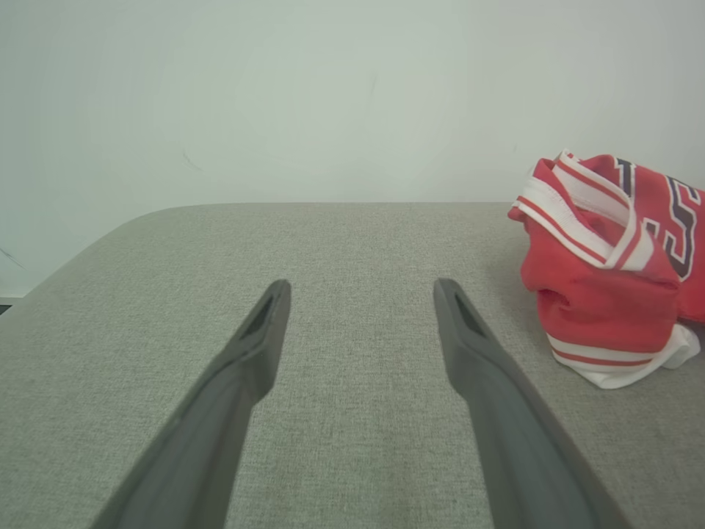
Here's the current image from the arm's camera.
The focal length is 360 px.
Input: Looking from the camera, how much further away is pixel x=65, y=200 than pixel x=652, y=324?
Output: 472 mm
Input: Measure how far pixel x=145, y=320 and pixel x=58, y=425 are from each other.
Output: 89 mm
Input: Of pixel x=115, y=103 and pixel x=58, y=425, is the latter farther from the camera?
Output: no
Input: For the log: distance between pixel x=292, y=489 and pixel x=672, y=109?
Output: 743 mm
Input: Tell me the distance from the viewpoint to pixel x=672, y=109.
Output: 539 mm
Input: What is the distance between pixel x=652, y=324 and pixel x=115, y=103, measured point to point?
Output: 732 mm
